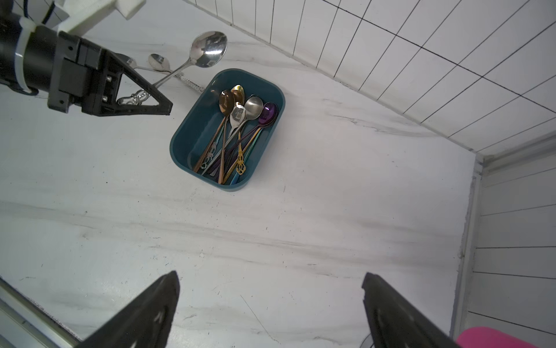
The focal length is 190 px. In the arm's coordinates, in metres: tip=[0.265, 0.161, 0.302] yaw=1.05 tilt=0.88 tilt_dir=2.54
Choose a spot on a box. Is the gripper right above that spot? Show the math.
Box: pixel (195, 127)
Spot straight below the gripper: (254, 270)
Offset right in the picture ≈ -0.136 m
Offset up in the picture ≈ 0.254 m
Picture right, in the arm's axes = (cos(yaw), sin(yaw)) = (cos(1.05), sin(1.05)) = (0.498, 0.867)
Picture up, in the arm's axes = (-sin(yaw), cos(yaw)) = (-0.867, 0.498)
Move = offset right × picture right + offset up × picture up = -0.136 × (0.498, 0.867) + 0.254 × (-0.867, 0.498) = (-0.288, 0.009) m
New position = tip + move = (0.265, 0.161) + (-0.288, 0.009) = (-0.023, 0.170) m
Distance to move = √((-0.288)² + 0.009²) = 0.288 m
Lined up (within 0.02 m)? 0.288 ≥ 0.02, so no
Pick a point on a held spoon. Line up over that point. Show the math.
Held spoon: pixel (208, 48)
Spot straight below the gripper: (254, 270)
Offset right in the picture ≈ -0.080 m
Offset up in the picture ≈ 0.260 m
Picture right, in the arm's axes = (cos(yaw), sin(yaw)) = (cos(1.05), sin(1.05)) = (0.498, 0.867)
Picture up, in the arm's axes = (-sin(yaw), cos(yaw)) = (-0.867, 0.498)
Move = offset right × picture right + offset up × picture up = -0.080 × (0.498, 0.867) + 0.260 × (-0.867, 0.498) = (-0.265, 0.060) m
New position = tip + move = (0.265, 0.161) + (-0.265, 0.060) = (0.000, 0.221) m
Distance to move = √((-0.265)² + 0.060²) = 0.272 m
Lined up before moving (within 0.02 m)? 0.272 ≥ 0.02, so no
